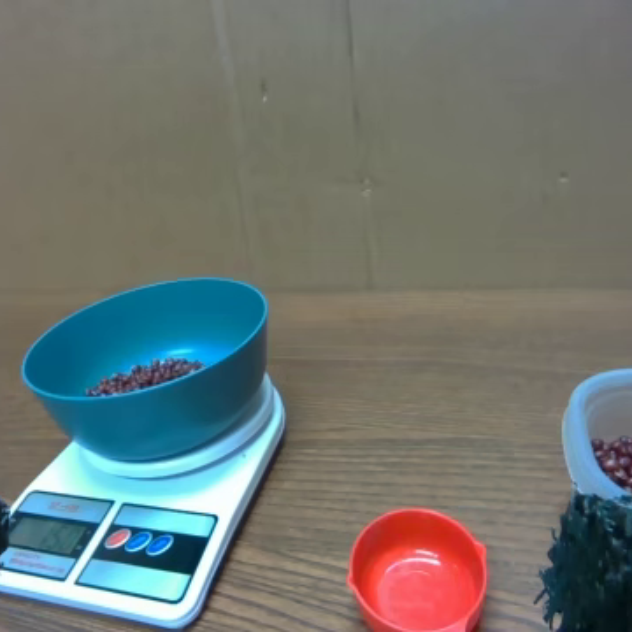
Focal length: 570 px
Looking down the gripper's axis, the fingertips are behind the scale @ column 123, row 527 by eighteen centimetres.
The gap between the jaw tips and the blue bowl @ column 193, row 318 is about thirty-eight centimetres.
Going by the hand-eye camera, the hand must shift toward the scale down.
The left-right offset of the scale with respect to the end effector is ten centimetres left.
